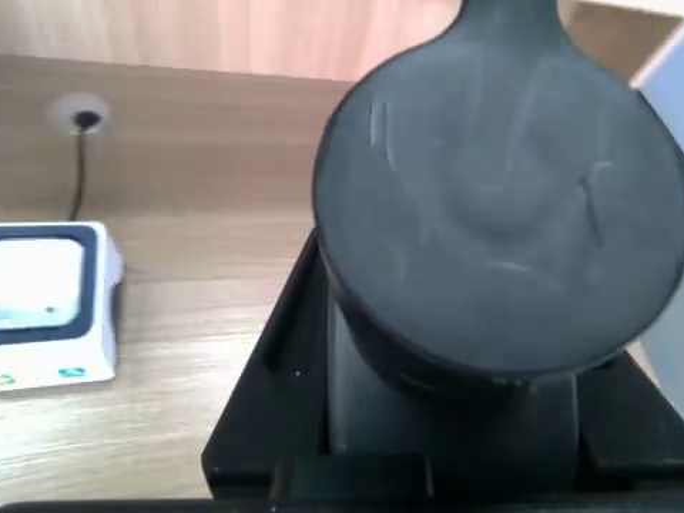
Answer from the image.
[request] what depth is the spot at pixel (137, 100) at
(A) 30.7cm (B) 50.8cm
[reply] B
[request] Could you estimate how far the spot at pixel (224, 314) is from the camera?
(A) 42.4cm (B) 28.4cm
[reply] A
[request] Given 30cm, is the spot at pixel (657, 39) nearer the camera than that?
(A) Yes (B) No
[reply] B
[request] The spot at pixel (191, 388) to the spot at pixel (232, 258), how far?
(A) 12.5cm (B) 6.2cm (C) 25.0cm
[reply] A
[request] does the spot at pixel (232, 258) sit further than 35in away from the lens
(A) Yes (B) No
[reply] B
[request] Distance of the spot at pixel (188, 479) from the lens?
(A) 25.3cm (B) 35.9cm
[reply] B
